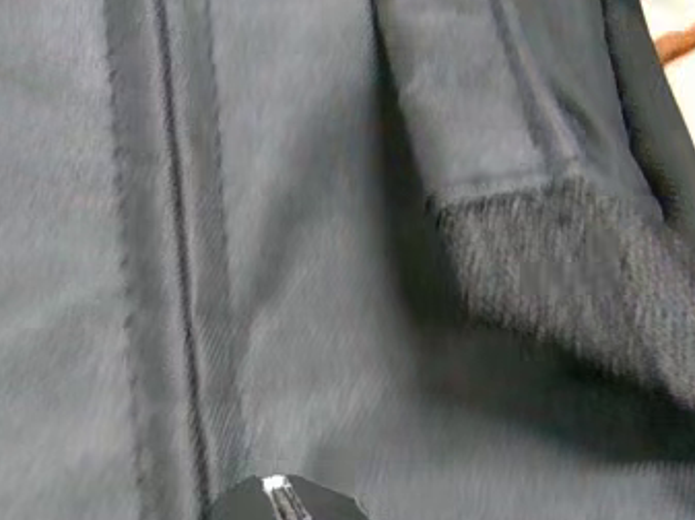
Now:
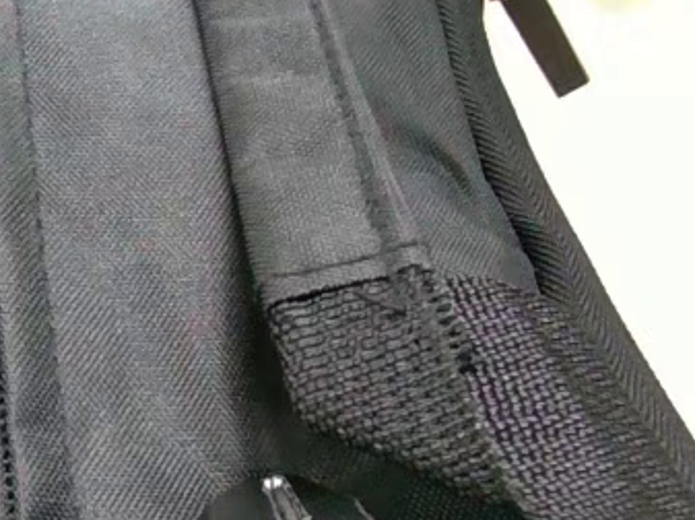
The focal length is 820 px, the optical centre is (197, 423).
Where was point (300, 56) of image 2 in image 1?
out of view
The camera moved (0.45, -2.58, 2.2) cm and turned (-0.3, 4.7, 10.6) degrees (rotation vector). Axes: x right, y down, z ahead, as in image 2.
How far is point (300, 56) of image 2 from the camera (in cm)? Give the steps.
Same point in image 1: out of view, so can't triangulate
Depth ≈ 11.1 cm
